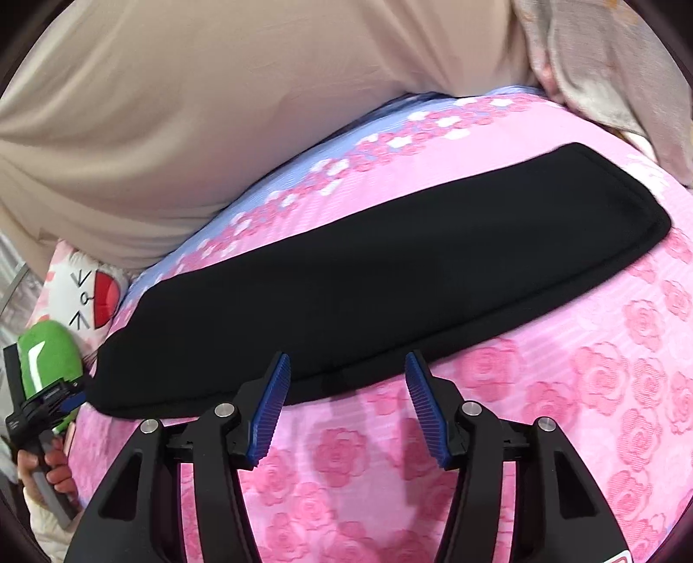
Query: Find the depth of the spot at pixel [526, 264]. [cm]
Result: 13
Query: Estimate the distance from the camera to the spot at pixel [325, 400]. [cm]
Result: 15
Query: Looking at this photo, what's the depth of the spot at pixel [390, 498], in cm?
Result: 10
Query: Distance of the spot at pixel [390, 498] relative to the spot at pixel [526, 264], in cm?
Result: 15
